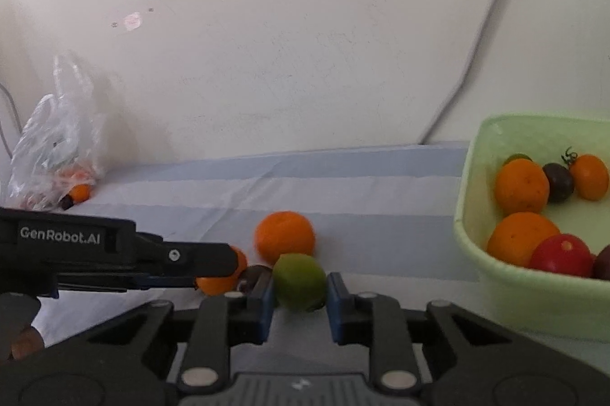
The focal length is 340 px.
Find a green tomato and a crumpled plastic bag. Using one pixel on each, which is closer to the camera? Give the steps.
Green tomato: at (299, 287), depth ≈ 13.9 cm
Crumpled plastic bag: at (54, 146), depth ≈ 42.7 cm
Compare the depths: 13.9 < 42.7
Answer: green tomato
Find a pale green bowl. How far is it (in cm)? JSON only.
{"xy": [556, 304], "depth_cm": 9.3}
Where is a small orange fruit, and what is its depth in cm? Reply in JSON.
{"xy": [80, 192], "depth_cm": 43.2}
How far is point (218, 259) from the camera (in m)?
0.16
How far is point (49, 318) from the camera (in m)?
0.21
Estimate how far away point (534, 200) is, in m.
0.16
